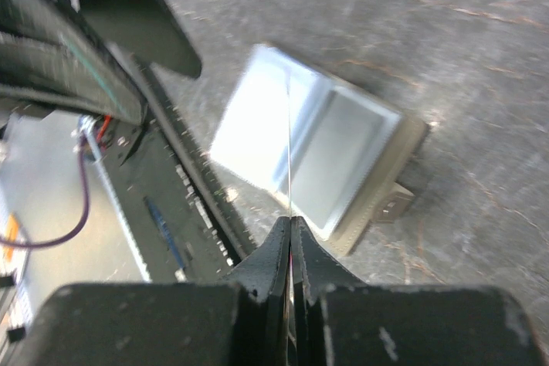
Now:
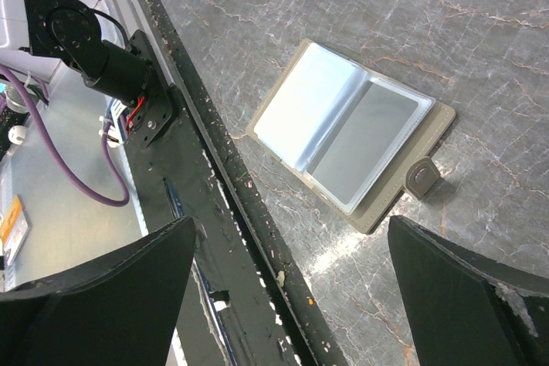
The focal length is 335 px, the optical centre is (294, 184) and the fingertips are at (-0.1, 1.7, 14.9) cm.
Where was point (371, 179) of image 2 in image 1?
[344, 201]
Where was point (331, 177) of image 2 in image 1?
[305, 199]
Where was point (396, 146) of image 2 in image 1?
[366, 166]
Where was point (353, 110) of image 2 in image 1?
[319, 124]
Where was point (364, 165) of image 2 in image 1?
[335, 187]
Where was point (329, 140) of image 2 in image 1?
[298, 158]
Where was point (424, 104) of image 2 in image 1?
[392, 120]
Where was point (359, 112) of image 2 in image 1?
[326, 126]
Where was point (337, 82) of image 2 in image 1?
[300, 94]
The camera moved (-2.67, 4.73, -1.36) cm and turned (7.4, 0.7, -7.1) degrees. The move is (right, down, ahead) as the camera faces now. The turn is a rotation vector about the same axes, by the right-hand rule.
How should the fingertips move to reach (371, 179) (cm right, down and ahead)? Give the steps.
Match in image 1: (344, 201)
Lens distortion: small
With the camera's turn undone = (344, 201) rotated by (-7.4, -0.7, 7.1) degrees = (335, 251)
Shift in y = 251 - 179 = 72 px
Pixels from centre = 251 - 184 = 67 px
Depth = (focal length × move down - pixels from centre × move ahead) / shift = (335 × 4.73 - 67 × (-1.36)) / 72 = (1584.55 - (-91.12)) / 72 = 1675.67 / 72 = 23.3 cm
Right of the camera = (x - centre x) × depth / focal length = (371 - 294) × 23.3 / 335 = 5.4 cm
Down from the camera = (y - centre y) × depth / focal length = (179 - 184) × 23.3 / 335 = -0.3 cm
Offset = (right, down, depth) - fingertips = (5.4, -0.3, 23.3) - (-0.1, 1.7, 14.9) = (5.5, -2.0, 8.4) cm
Between the fingers? no
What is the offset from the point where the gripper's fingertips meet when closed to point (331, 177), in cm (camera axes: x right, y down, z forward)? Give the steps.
Match in image 1: (305, 199)
Lens distortion: small
With the camera's turn undone = (305, 199) rotated by (-7.4, -0.7, 7.1) degrees = (296, 244)
Shift in y = 244 - 177 = 67 px
Pixels from centre = 244 - 184 = 60 px
Depth = (focal length × move down - pixels from centre × move ahead) / shift = (335 × 4.73 - 60 × (-1.36)) / 67 = (1584.55 - (-81.6)) / 67 = 1666.15 / 67 = 24.9 cm
Right of the camera = (x - centre x) × depth / focal length = (331 - 294) × 24.9 / 335 = 2.8 cm
Down from the camera = (y - centre y) × depth / focal length = (177 - 184) × 24.9 / 335 = -0.5 cm
Offset = (right, down, depth) - fingertips = (2.8, -0.5, 24.9) - (-0.1, 1.7, 14.9) = (2.9, -2.2, 10.0) cm
Between the fingers? no
